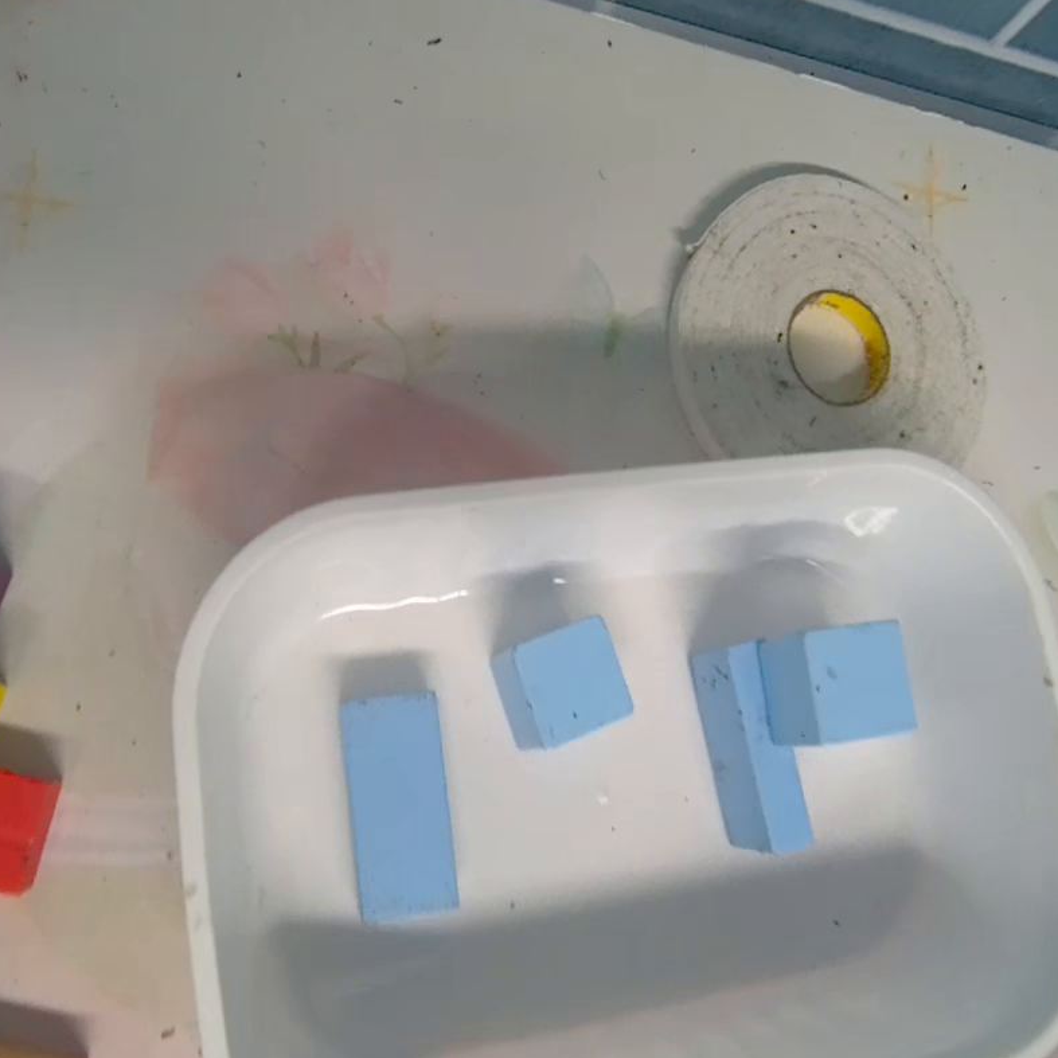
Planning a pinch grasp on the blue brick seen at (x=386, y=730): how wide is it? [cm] Around 2.8 centimetres.
